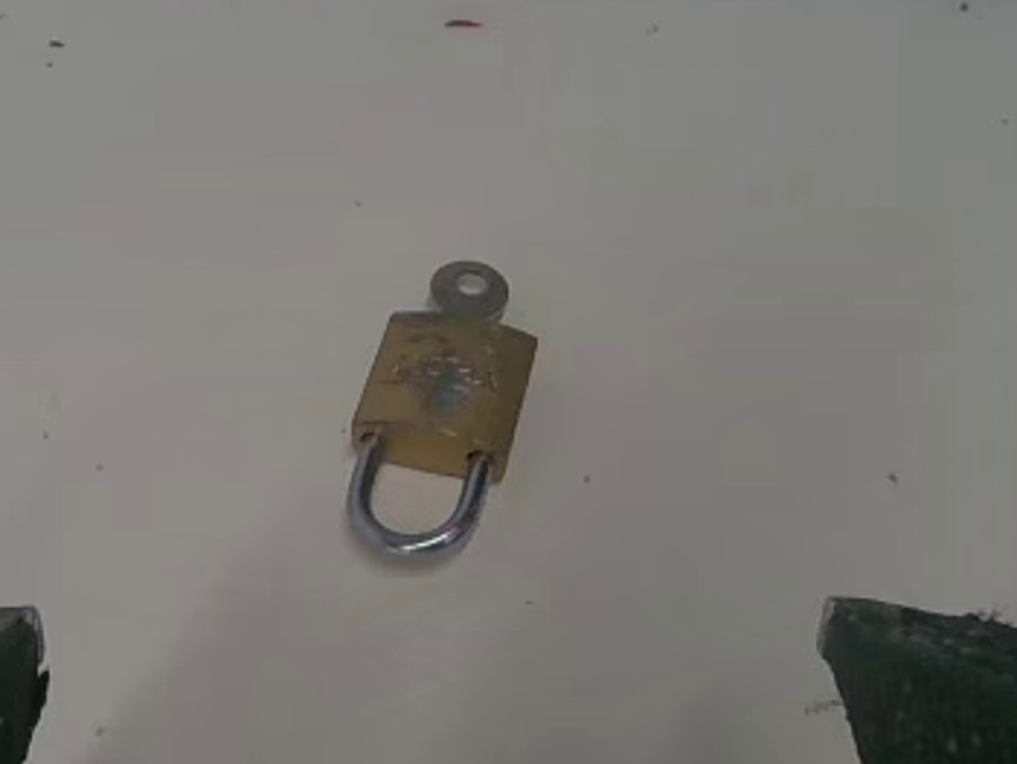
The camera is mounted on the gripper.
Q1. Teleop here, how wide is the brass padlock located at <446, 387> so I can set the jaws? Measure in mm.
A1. 21mm.

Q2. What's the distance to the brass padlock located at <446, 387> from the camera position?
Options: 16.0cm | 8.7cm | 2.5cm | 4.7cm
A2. 16.0cm

